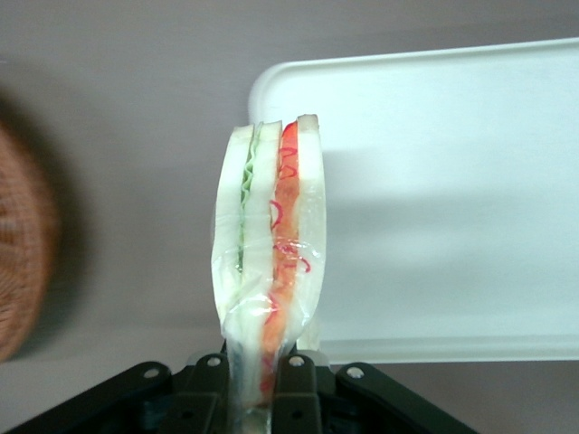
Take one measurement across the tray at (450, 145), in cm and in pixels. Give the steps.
Physical span ~ 27.2 cm
Opposite edges: (413, 52), (418, 361)
Apparent span = sqrt((418 - 413)**2 + (361 - 52)**2) = 309 px
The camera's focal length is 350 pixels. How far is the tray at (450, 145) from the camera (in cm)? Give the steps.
Distance = focal length * physical span / apparent span = 350 * 27.2 / 309 = 30.8 cm
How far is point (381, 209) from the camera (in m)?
0.304
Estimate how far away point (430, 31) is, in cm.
27.3
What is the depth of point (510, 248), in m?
0.302
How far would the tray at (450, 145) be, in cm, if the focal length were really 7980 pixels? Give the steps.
Distance = focal length * physical span / apparent span = 7980 * 27.2 / 309 = 702.4 cm
